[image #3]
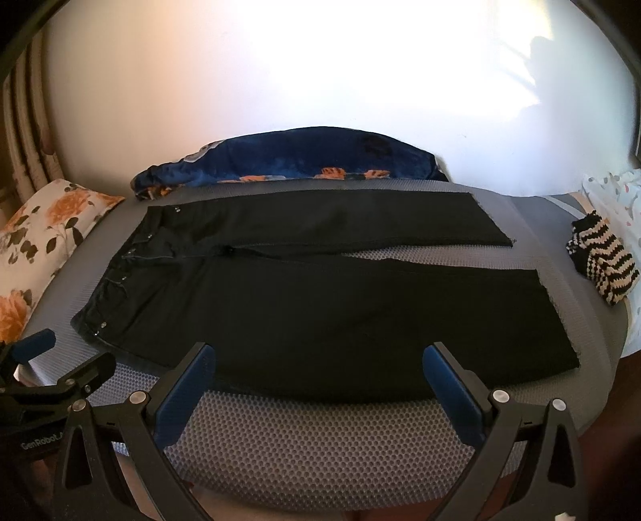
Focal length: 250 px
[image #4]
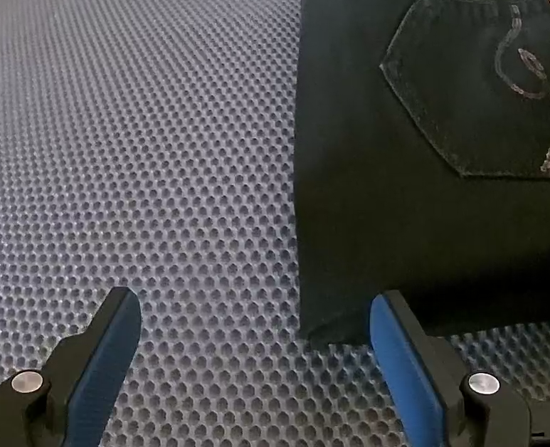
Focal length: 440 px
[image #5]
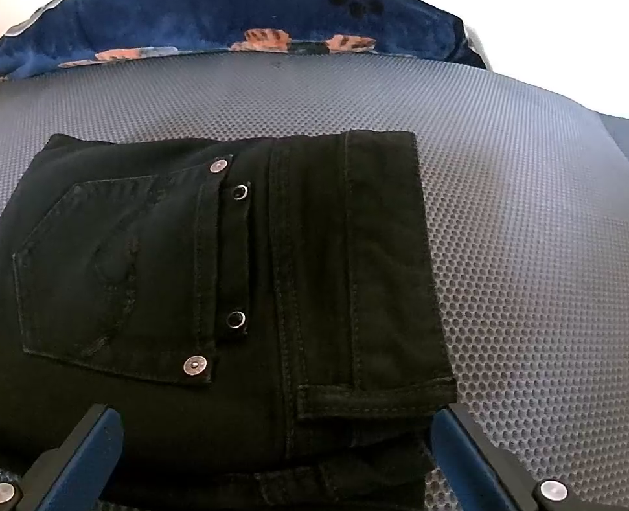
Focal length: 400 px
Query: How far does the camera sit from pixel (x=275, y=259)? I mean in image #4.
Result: Roughly 16.7 cm.
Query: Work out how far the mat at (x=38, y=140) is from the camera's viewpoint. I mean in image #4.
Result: Roughly 20.6 cm.
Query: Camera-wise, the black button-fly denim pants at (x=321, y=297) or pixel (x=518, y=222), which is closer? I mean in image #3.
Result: The black button-fly denim pants at (x=321, y=297).
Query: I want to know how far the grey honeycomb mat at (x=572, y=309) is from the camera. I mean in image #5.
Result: Roughly 24.8 cm.
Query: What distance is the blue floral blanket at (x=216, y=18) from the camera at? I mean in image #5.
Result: Roughly 39.6 cm.
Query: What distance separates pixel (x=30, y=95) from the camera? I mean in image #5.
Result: Roughly 39.3 cm.
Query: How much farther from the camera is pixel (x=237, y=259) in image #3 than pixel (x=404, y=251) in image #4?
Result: 20.5 cm.
